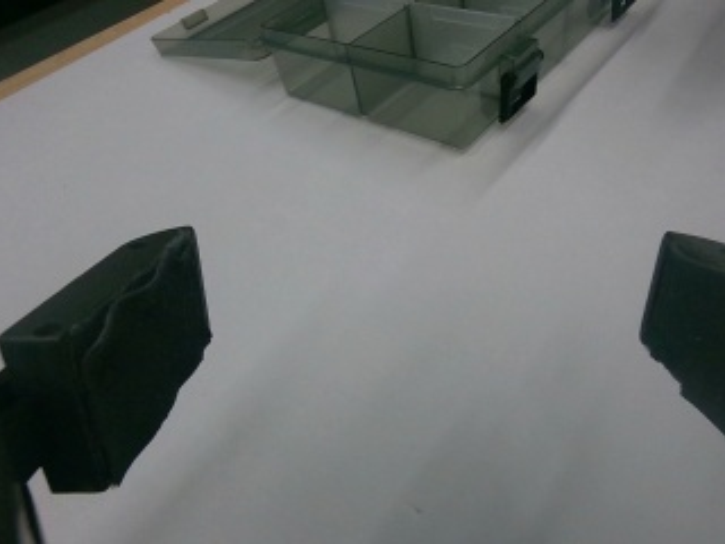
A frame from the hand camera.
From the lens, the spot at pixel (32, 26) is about 145.5 cm away.
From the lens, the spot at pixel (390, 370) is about 16.1 cm away.
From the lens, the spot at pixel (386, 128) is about 25.4 cm away.
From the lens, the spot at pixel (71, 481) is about 7.1 cm away.
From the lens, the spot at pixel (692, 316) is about 7.8 cm away.
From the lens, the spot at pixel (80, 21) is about 153.2 cm away.
